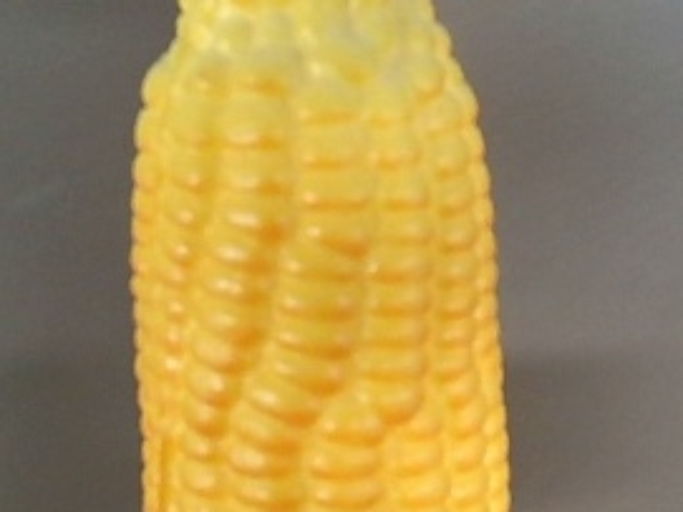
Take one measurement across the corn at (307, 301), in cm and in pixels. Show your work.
Real size ≈ 4.2 cm
Endpoints: (138, 311), (495, 290)
Size in pixels = √((495 − 138)² + (311 − 290)²) = 358 px
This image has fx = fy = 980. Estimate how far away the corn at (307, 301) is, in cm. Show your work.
Distance from the camera = focal length × real size ÷ size in pixels = 980 × 4.2 ÷ 358 = 11.5 cm
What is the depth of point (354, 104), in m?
0.106
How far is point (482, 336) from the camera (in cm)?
11.7
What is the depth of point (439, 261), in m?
0.110
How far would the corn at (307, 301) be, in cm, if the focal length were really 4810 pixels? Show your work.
Distance from the camera = focal length × real size ÷ size in pixels = 4810 × 4.2 ÷ 358 = 56.4 cm
